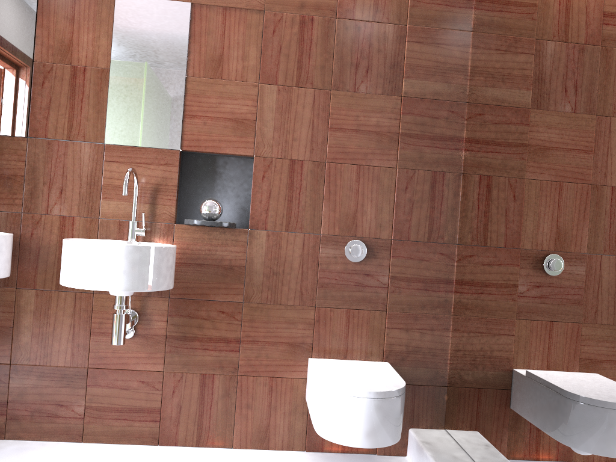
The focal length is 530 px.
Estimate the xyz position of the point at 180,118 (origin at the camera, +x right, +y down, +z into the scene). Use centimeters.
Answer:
(-55, -48, 229)

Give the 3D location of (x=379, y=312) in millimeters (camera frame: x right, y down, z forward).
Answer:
(318, 360, 2358)

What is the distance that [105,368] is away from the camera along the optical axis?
2.27 m

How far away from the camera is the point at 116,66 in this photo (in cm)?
227

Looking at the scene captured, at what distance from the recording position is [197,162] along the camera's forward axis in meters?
2.41

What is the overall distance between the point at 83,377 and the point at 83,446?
28 centimetres

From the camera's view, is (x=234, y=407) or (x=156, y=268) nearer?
(x=156, y=268)

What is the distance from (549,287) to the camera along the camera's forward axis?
1.59m

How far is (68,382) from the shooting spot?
2.25 m

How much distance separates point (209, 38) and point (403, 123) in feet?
3.02

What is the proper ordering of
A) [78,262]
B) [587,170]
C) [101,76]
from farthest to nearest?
[101,76] → [78,262] → [587,170]

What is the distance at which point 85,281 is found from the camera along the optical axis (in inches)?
73.5

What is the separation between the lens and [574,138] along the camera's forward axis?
1.52m

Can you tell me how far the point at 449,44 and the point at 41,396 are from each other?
91.6 inches

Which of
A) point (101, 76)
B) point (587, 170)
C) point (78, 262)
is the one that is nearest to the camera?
point (587, 170)

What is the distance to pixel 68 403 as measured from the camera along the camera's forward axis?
2253 millimetres

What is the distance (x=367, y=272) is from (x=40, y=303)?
140cm

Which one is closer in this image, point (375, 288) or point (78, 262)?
point (78, 262)

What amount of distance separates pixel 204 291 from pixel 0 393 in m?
0.94

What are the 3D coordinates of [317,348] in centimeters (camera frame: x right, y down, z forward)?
(4, 51, 233)

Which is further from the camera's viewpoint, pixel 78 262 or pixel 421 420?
pixel 421 420

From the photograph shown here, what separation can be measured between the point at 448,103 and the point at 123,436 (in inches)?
79.6

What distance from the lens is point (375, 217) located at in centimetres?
236
